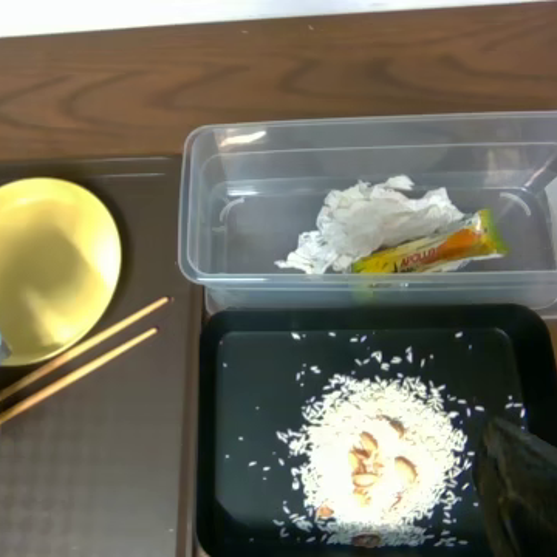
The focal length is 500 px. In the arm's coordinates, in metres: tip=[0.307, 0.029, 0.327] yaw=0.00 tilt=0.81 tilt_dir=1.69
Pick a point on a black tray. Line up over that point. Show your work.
Black tray: at (494, 362)
Going straight down, the gripper lands at: (272, 470)
Error right in the picture ≈ 0.184 m
Error up in the picture ≈ 0.084 m
Picture right, in the arm's axes = (cos(yaw), sin(yaw)) = (cos(0.00), sin(0.00)) = (1.000, 0.000)
Picture up, in the arm's axes = (-sin(yaw), cos(yaw)) = (0.000, 1.000)
Move = error right × picture right + error up × picture up = 0.184 × (1.000, 0.000) + 0.084 × (0.000, 1.000) = (0.184, 0.084) m
New position = tip + move = (0.307, 0.029) + (0.184, 0.084) = (0.491, 0.113) m
Distance to move = √(0.184² + 0.084²) = 0.202 m
Lined up to begin with (within 0.02 m)? 0.202 ≥ 0.02, so no
